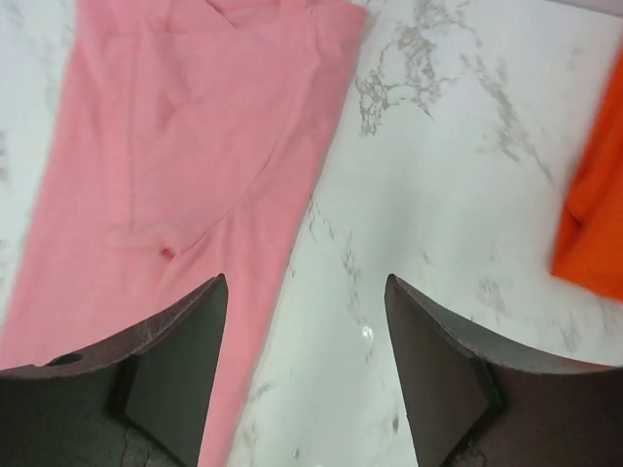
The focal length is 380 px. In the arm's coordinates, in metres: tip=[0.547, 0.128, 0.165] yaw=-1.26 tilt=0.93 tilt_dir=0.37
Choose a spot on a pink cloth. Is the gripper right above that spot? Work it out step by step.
Pink cloth: pixel (200, 109)
Going straight down, the gripper lands at: (321, 273)
Gap right in the image ≈ -0.099 m
Gap up in the image ≈ 0.135 m
Image right, in the arm's axes = (cos(yaw), sin(yaw)) = (cos(-1.26), sin(-1.26)) = (0.306, -0.952)
Image up, in the arm's axes = (-sin(yaw), cos(yaw)) = (0.952, 0.306)
Move = gap right × image right + gap up × image up = -0.099 × (0.306, -0.952) + 0.135 × (0.952, 0.306) = (0.098, 0.136) m
Goal = tip + move = (0.547, 0.128) + (0.098, 0.136) = (0.645, 0.264) m
Length of the move = √(0.098² + 0.136²) = 0.168 m
Lined up (within 0.02 m)? 0.168 ≥ 0.02, so no
